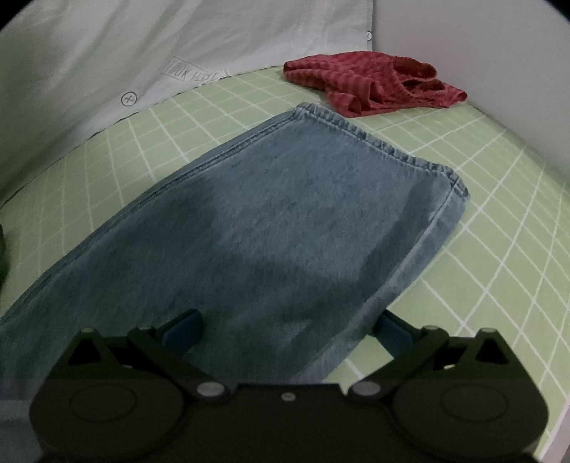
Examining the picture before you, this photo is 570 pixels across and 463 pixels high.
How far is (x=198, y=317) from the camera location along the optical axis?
0.13m

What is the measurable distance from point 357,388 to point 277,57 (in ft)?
1.81

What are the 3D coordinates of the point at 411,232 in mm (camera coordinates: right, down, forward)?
(82, -9, 165)

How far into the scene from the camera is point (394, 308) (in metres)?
0.15

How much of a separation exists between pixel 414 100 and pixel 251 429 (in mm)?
400

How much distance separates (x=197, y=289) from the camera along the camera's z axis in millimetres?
148

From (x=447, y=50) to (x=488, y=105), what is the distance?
13.3 cm

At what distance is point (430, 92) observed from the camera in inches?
11.77

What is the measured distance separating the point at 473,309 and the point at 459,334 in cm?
2.5

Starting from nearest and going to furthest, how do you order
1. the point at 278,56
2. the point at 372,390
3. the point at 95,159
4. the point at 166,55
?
the point at 372,390 < the point at 95,159 < the point at 166,55 < the point at 278,56

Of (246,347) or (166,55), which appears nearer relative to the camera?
(246,347)

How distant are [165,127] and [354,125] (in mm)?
234

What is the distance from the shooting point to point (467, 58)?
313 mm

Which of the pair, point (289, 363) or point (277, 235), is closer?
point (289, 363)

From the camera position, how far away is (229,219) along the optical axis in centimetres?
18.3

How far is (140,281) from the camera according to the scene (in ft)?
0.49

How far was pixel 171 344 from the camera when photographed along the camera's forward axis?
0.314 ft

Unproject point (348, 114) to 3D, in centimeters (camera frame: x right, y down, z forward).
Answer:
(7.1, -15.8, 28.6)

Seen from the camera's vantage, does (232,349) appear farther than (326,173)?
No

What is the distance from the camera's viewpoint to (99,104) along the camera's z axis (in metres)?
0.29

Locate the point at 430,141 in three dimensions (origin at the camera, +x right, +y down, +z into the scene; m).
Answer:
(0.170, -0.126, 0.269)

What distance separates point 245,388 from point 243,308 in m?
0.09

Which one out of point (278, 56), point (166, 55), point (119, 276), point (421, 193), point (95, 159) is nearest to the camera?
point (119, 276)
